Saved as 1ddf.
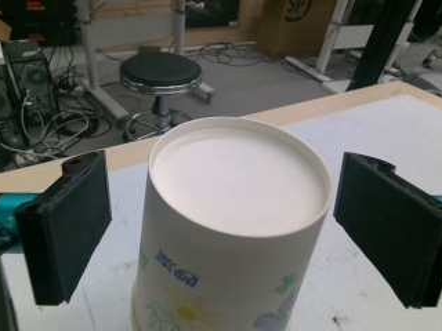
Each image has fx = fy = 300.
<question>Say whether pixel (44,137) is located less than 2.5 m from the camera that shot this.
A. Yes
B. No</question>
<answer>A</answer>
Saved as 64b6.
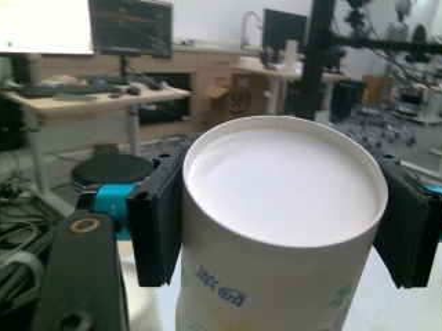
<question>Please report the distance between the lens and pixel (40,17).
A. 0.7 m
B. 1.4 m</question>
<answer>B</answer>
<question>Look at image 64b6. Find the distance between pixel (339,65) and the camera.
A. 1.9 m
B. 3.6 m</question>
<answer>B</answer>
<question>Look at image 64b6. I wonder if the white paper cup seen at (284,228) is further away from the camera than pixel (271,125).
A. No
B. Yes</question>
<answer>A</answer>
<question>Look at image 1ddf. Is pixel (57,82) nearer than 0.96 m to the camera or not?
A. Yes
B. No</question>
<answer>B</answer>
